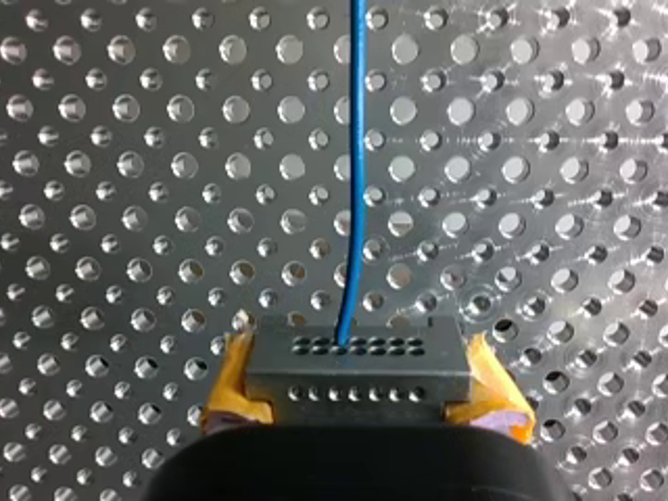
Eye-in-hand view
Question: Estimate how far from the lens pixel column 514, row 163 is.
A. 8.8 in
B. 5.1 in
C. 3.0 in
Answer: A

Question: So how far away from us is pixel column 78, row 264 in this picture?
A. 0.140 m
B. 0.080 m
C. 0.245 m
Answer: C

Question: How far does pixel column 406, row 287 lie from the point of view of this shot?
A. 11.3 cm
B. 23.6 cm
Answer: B

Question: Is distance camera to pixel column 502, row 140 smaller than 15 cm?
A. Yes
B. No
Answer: B

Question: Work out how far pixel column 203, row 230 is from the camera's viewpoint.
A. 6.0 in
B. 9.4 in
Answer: B

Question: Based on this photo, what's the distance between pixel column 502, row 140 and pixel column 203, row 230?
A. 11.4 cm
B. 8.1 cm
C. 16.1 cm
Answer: A

